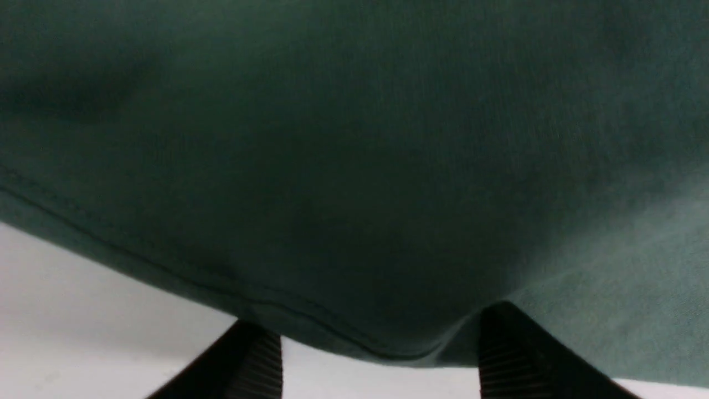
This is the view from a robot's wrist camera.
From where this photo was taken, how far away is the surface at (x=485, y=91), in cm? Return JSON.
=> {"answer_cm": 10}
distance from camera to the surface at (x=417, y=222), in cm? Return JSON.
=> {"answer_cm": 11}
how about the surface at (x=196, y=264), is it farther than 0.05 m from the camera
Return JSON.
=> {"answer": true}
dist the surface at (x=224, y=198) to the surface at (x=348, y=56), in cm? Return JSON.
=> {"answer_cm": 4}
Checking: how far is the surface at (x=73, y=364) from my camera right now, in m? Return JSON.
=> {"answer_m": 0.12}
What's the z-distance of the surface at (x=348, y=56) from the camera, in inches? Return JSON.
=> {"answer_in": 4}
